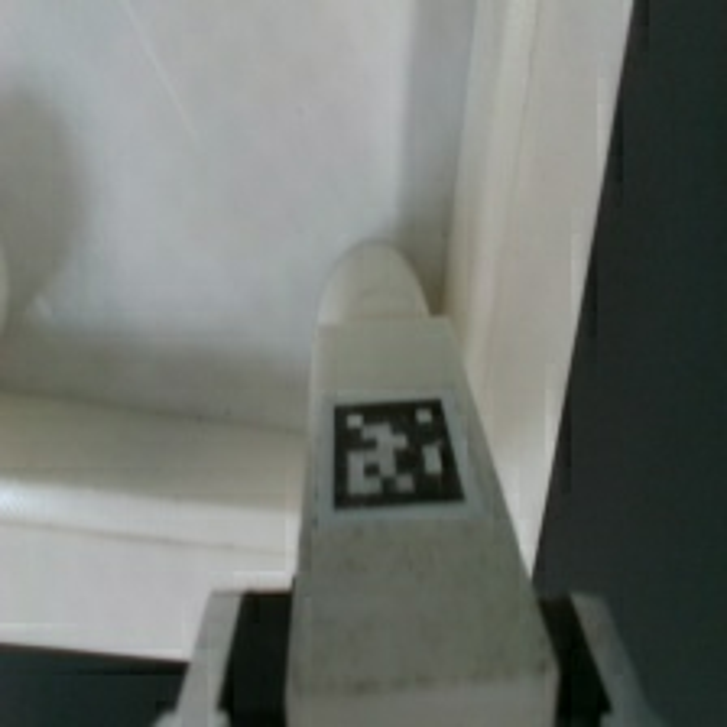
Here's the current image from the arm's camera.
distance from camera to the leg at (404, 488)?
76 mm

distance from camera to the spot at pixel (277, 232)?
140 mm

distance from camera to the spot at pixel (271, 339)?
147 mm

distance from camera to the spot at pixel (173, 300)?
142 mm

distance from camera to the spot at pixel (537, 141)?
114 mm

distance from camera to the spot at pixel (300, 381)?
150 mm

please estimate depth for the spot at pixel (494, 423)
129 mm

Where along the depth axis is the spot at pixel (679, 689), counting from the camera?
194 mm

